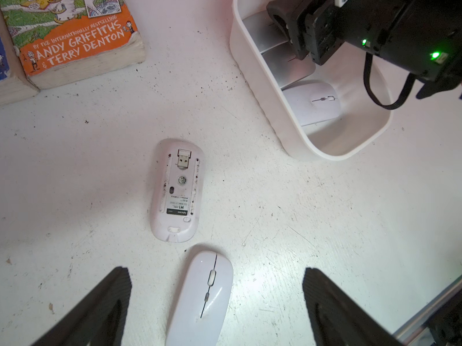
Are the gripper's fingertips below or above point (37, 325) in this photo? above
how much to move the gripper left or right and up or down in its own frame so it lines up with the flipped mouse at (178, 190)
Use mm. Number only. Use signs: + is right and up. [-52, -34]
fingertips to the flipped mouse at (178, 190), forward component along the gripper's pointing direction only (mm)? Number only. 129
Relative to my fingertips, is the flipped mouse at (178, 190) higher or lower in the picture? higher
